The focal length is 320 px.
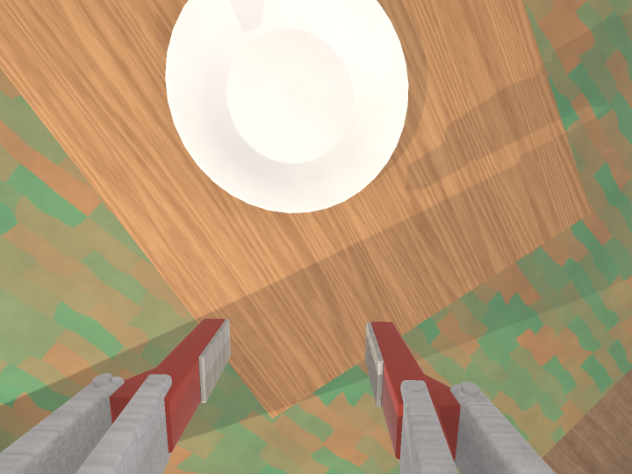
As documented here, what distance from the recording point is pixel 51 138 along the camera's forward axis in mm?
225

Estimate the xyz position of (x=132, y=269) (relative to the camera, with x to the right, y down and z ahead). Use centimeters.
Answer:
(-14.6, 2.6, 25.2)

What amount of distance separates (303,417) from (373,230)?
7.57 inches

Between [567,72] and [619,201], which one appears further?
[619,201]

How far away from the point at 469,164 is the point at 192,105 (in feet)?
0.770

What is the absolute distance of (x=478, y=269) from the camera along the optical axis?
30.8 cm

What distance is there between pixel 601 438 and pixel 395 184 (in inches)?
76.18

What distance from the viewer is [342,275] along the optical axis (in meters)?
0.284

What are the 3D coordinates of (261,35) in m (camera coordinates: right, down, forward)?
(-0.040, -0.148, 0.232)

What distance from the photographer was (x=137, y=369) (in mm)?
268

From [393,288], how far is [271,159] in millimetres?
160

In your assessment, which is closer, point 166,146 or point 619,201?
point 166,146

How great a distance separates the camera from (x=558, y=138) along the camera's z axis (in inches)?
11.65

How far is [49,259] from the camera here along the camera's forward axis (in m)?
0.240

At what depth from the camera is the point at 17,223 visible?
0.761 ft

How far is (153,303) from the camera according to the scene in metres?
0.260

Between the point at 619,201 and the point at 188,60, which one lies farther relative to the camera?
the point at 619,201
